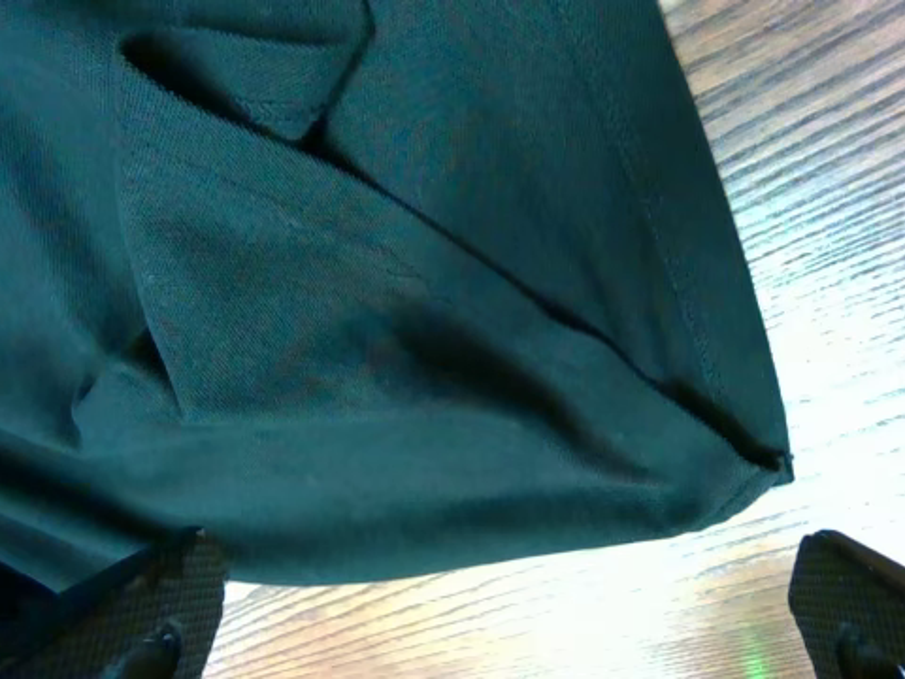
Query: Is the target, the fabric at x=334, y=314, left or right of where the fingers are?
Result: Left
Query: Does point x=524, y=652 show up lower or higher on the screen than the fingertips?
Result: Lower
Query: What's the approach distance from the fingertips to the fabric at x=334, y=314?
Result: 0.10 m
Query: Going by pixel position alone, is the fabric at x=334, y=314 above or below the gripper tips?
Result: Above
